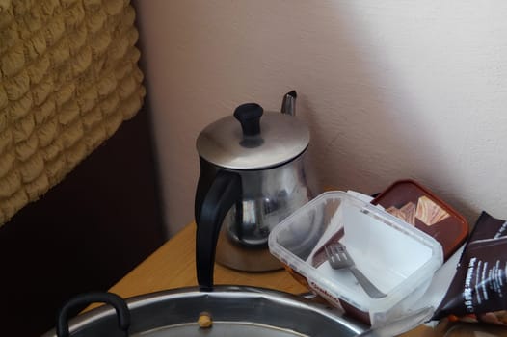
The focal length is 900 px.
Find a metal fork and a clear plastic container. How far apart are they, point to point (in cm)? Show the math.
Metal fork: at (348, 263), depth ~ 91.1 cm
Clear plastic container: at (365, 246), depth ~ 93.3 cm
Gap in the image plane ~ 2.5 cm
Depth gap = 93.3 - 91.1 = 2.2 cm
Distance = sqrt(gap in the image plane**2 + depth gap**2) = sqrt(2.5**2 + 2.2**2) = 3.3 cm
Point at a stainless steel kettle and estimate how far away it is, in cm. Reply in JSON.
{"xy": [249, 186], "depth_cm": 92.5}
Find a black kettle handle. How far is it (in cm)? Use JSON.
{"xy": [213, 221], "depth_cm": 88.6}
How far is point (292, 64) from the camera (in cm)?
104.9
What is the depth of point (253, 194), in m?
0.931
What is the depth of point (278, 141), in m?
0.939
